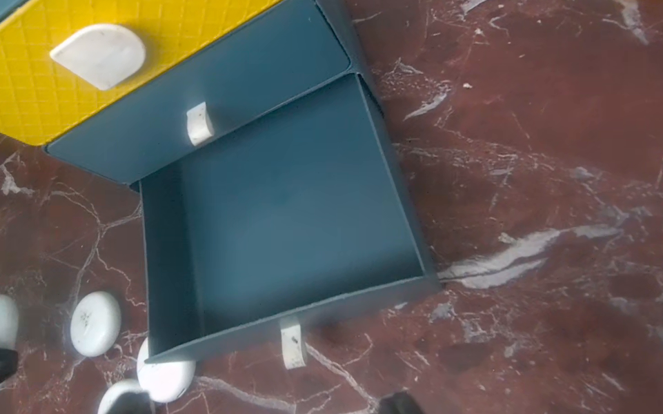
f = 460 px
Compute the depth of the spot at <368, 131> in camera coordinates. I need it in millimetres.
~349 mm.
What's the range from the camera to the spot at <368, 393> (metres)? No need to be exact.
~0.31 m.
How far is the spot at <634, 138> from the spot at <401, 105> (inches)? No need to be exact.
~5 in.
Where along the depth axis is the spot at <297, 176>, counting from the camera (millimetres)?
~362 mm.
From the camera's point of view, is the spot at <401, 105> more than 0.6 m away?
No.
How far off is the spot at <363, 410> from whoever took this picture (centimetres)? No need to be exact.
~31 cm.
